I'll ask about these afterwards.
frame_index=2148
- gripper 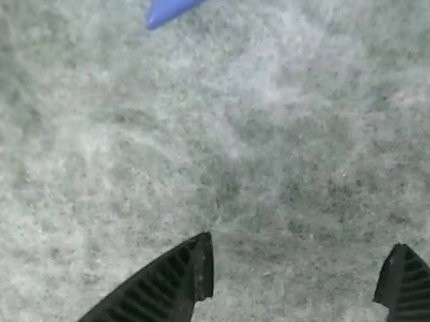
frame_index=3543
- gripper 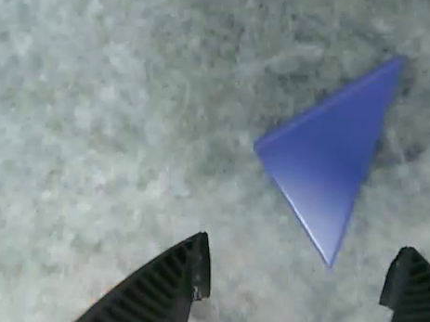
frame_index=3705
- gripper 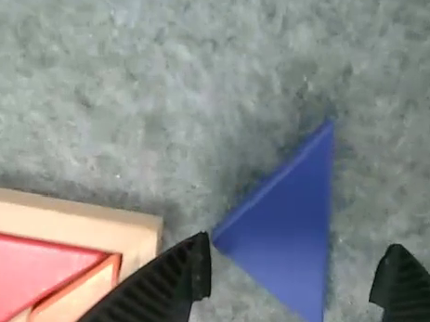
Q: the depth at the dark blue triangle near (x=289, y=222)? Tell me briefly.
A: 12.1 centimeters from the camera.
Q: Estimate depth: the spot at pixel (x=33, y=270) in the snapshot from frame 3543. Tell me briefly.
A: Looks like 17.8 centimeters.
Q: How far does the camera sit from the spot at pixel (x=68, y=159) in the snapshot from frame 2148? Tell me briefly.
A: Approximately 12.4 centimeters.
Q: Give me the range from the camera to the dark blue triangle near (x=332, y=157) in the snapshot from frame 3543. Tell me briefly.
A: I'd say 12.6 centimeters.
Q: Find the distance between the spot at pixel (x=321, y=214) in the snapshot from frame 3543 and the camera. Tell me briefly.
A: I'd estimate 13.1 centimeters.
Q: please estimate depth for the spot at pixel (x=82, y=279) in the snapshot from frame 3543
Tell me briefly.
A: 17.2 centimeters.
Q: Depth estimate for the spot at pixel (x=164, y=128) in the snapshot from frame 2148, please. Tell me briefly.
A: The spot at pixel (x=164, y=128) in the snapshot from frame 2148 sits about 12.2 centimeters away.
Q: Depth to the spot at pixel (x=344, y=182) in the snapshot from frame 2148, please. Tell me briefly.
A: Looks like 12.3 centimeters.
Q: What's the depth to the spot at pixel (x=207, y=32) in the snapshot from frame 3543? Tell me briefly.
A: That's 13.7 centimeters.
